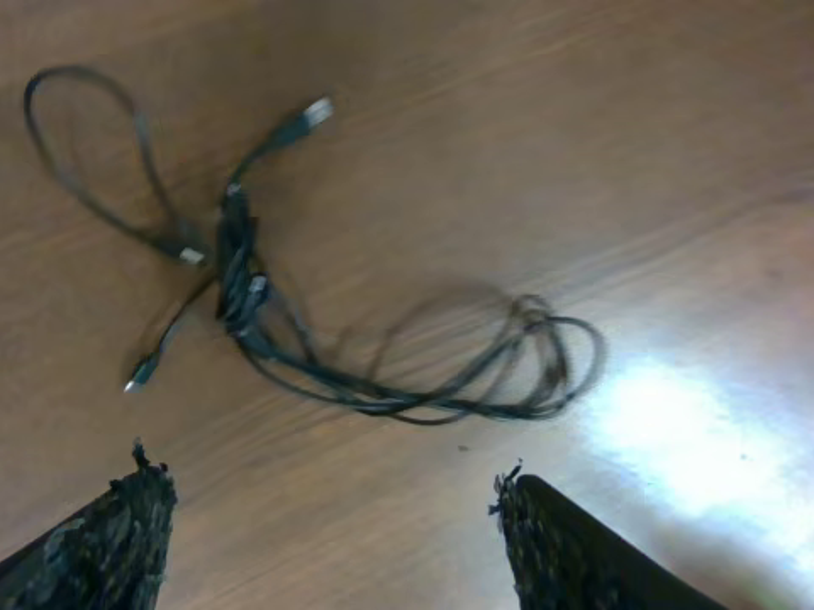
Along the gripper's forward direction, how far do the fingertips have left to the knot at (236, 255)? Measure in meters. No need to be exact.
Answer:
0.25 m ahead.
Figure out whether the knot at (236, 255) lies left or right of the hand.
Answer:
Hmm, left.
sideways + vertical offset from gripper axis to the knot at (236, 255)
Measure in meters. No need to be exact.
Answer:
It's 0.07 m left and 0.05 m down in the gripper's frame.
